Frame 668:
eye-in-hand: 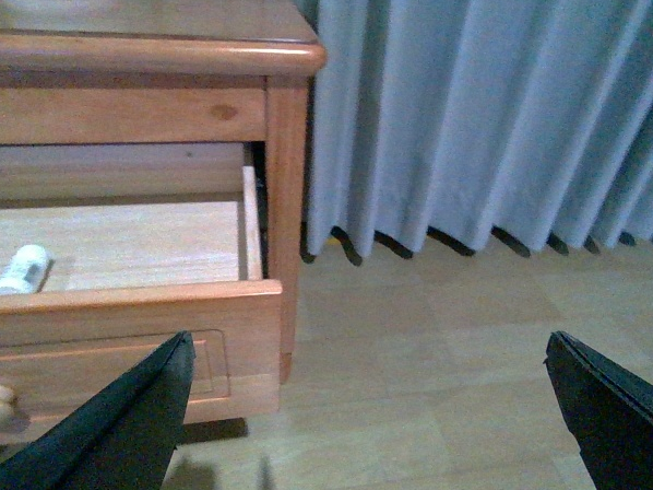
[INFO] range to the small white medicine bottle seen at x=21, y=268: 0.386 m
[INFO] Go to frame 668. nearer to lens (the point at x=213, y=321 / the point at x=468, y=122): the point at x=213, y=321
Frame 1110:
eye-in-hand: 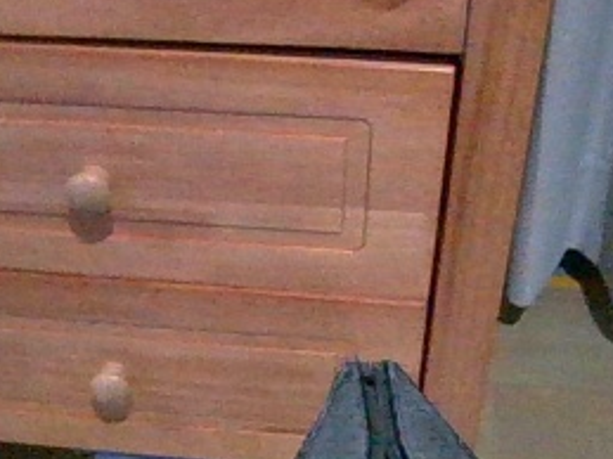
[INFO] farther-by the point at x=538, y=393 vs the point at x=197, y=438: 0.240 m
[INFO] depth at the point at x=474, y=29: 0.452 m
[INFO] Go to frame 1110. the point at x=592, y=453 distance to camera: 0.821 m
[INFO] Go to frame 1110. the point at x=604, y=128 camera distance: 0.879 m
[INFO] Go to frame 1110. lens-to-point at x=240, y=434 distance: 0.631 m
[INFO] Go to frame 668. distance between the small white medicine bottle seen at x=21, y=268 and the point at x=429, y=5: 0.676 m
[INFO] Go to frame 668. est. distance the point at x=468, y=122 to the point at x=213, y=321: 0.711 m
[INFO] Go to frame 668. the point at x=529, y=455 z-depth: 0.643 m
